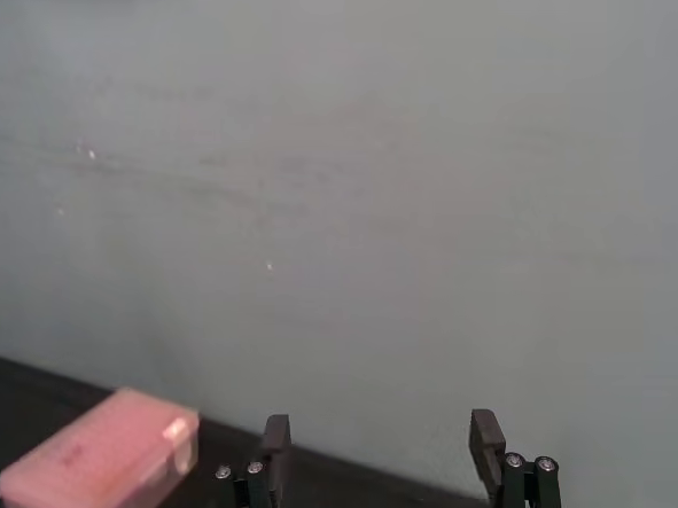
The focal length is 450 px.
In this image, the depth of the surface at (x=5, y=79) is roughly 762 millimeters.
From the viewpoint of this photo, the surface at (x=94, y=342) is 896 millimeters away.
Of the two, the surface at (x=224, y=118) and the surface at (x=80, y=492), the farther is the surface at (x=224, y=118).
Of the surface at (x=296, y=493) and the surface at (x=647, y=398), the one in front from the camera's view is the surface at (x=296, y=493).
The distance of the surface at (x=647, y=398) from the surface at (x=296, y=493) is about 492 millimeters.
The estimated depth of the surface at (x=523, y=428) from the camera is 653 millimeters.
